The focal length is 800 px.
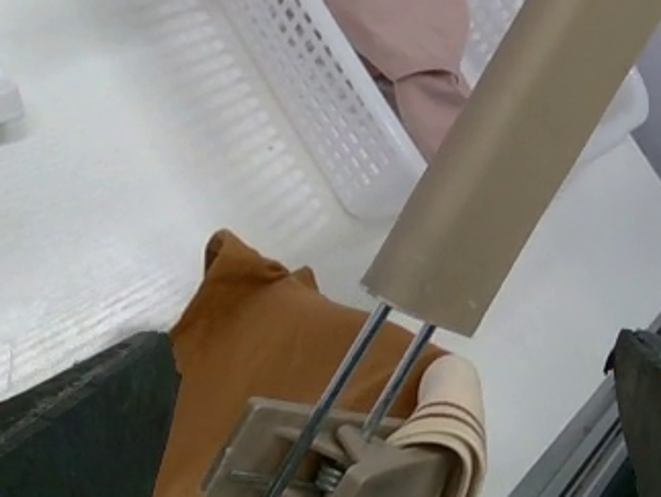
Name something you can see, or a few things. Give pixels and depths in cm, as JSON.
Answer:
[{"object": "white basket", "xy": [277, 21], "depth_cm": 45.2}, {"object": "clip", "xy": [369, 491], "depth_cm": 15.0}]

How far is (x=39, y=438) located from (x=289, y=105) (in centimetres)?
40.0

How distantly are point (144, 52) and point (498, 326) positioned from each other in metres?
0.280

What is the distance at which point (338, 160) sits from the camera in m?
0.471

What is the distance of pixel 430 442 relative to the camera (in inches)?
6.25

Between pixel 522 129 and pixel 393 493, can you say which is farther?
pixel 393 493

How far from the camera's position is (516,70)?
128 millimetres

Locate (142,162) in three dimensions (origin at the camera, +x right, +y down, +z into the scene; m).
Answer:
(-0.099, -0.046, 0.441)

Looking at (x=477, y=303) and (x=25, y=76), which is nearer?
(x=477, y=303)

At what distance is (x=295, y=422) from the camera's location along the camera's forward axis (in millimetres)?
157

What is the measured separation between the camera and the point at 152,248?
424 mm

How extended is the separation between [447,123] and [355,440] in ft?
1.301

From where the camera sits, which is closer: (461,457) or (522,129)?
(522,129)

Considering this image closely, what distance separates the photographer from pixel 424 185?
0.134m

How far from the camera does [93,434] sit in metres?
0.116

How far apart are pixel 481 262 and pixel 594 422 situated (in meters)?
0.440

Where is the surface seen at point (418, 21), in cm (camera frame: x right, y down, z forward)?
(5.8, -14.7, 51.7)

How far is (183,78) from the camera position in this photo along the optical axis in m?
0.479
